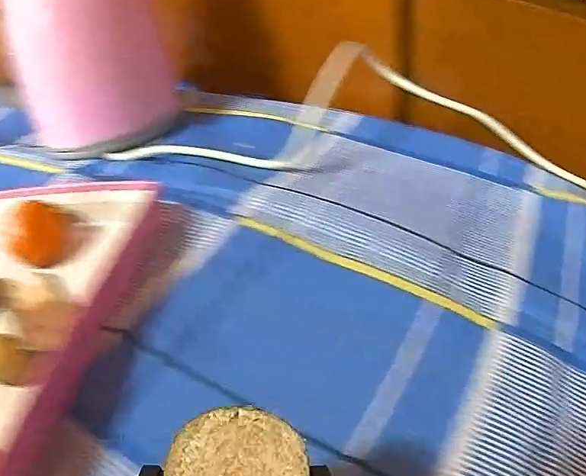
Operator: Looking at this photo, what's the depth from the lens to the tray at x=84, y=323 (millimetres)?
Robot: 204 mm
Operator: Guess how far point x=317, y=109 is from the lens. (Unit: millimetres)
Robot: 447 mm
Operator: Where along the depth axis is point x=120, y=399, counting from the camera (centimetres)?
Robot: 19.1 cm
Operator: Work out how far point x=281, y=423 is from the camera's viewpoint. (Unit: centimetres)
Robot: 10.5 cm
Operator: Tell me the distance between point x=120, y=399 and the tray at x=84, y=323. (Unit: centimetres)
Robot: 4.2 cm
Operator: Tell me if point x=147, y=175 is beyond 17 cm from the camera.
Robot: Yes
